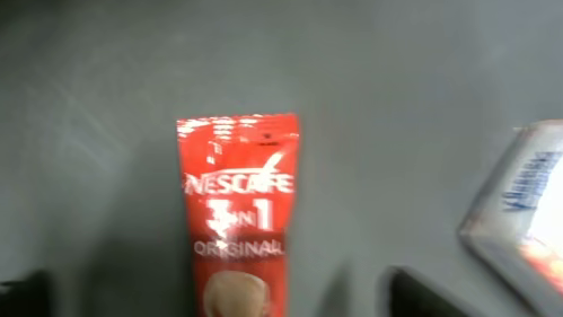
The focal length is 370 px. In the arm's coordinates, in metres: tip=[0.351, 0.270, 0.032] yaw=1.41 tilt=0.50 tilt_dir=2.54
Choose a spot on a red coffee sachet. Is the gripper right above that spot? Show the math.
Red coffee sachet: pixel (238, 149)
Going straight down, the gripper lands at: (217, 278)
Error right in the picture ≈ 0.006 m
Error up in the picture ≈ 0.036 m
Picture right, in the arm's axes = (cos(yaw), sin(yaw)) = (cos(1.41), sin(1.41)) = (0.160, 0.987)
Picture up, in the arm's axes = (-sin(yaw), cos(yaw)) = (-0.987, 0.160)
Move = error right × picture right + error up × picture up = 0.006 × (0.160, 0.987) + 0.036 × (-0.987, 0.160) = (-0.035, 0.012) m
New position = tip + move = (0.351, 0.270) + (-0.035, 0.012) = (0.316, 0.282) m
Length of the move = √((-0.035)² + 0.012²) = 0.037 m
Lined up (within 0.02 m)? 0.037 ≥ 0.02, so no
